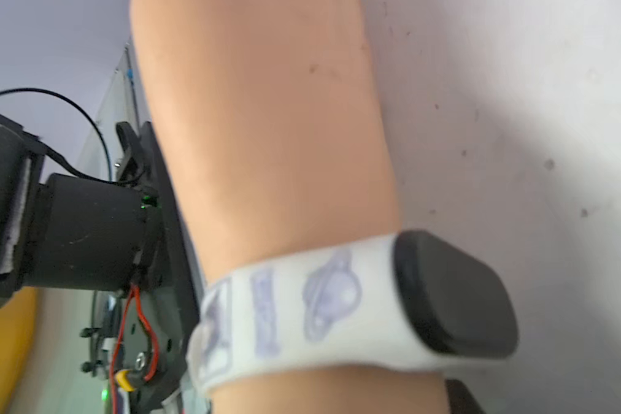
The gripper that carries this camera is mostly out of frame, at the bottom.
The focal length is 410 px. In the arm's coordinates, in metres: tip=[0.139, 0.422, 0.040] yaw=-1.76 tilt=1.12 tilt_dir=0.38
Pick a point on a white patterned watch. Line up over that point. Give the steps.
White patterned watch: at (305, 311)
Where the gripper would land: (416, 398)
Error right in the image ≈ 0.027 m, after correcting for the viewing angle (in raw pixels, the point is left of the landing spot)
Error up in the image ≈ 0.015 m
Image right, in the arm's axes = (cos(yaw), sin(yaw)) = (cos(-1.76), sin(-1.76)) = (-0.188, -0.982)
Image up, in the arm's axes = (-sin(yaw), cos(yaw)) = (0.982, -0.188)
Move = error right × image right + error up × image up = 0.027 × (-0.188, -0.982) + 0.015 × (0.982, -0.188) = (0.010, -0.029) m
Goal = tip + move = (0.139, 0.422) + (0.010, -0.029) = (0.149, 0.393) m
Distance to move = √(0.010² + (-0.029)²) = 0.031 m
Already lined up (within 0.02 m)? 0.031 ≥ 0.02, so no
